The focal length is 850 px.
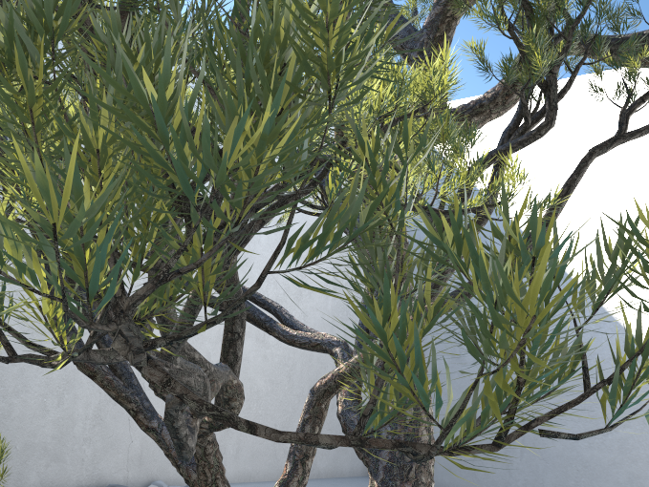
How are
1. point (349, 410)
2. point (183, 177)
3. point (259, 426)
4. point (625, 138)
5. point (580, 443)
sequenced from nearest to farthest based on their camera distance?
point (183, 177) → point (259, 426) → point (625, 138) → point (349, 410) → point (580, 443)

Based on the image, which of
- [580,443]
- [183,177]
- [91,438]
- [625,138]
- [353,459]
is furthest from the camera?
[353,459]

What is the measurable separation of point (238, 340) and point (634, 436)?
13.7ft

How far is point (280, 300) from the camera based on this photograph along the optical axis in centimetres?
566

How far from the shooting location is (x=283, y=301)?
18.6 ft

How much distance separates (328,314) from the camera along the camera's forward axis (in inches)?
235

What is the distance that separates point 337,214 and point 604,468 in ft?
16.7

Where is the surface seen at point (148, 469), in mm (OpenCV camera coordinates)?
(-1041, 1336, 4883)

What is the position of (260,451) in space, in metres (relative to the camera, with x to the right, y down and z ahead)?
(-0.42, 1.37, 5.49)

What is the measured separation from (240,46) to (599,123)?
5.34m

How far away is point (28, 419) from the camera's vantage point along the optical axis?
438 centimetres

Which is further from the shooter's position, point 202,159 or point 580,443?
point 580,443

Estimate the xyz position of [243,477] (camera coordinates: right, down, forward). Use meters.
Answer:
(-0.53, 1.52, 5.38)

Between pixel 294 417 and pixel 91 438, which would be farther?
pixel 294 417

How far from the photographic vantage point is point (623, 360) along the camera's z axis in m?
0.34

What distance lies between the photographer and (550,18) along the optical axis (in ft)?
4.77

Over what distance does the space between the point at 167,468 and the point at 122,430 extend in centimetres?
41

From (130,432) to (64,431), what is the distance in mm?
421

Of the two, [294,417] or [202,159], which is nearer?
[202,159]

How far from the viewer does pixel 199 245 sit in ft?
0.94

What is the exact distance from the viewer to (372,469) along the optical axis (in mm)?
1967

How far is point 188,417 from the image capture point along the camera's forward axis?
96cm

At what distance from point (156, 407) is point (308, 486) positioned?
1210mm
